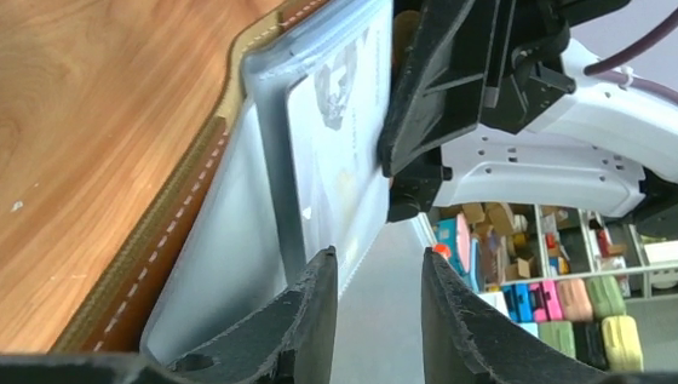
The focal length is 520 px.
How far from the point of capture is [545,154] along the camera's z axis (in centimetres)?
46.3

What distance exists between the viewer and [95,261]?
30.6 centimetres

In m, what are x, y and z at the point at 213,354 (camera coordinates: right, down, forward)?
(-0.018, 0.023, 0.077)

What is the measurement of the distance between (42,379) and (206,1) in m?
0.462

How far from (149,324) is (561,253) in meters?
4.628

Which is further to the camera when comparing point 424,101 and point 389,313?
point 389,313

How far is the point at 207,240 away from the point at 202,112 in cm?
33.3

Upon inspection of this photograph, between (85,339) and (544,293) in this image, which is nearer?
(85,339)

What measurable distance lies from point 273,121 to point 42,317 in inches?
8.51

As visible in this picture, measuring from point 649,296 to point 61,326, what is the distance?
189.97 inches

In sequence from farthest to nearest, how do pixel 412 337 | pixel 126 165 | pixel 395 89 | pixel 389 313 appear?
pixel 412 337, pixel 389 313, pixel 126 165, pixel 395 89

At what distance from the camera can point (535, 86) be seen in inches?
13.38

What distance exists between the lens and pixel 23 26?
294mm

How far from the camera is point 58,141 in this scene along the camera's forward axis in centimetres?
30.0

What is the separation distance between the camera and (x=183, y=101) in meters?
0.402

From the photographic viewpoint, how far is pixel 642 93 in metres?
0.382

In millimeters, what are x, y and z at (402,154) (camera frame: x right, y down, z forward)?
(23, -14, 188)

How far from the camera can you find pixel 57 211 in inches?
11.44

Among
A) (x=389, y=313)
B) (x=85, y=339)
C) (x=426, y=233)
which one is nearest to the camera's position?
(x=85, y=339)

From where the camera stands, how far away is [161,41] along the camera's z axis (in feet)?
1.285

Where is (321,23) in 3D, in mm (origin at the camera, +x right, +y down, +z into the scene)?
(-4, -42, 131)

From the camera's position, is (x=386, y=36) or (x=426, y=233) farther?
(x=426, y=233)

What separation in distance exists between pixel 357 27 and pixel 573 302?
173.52 inches
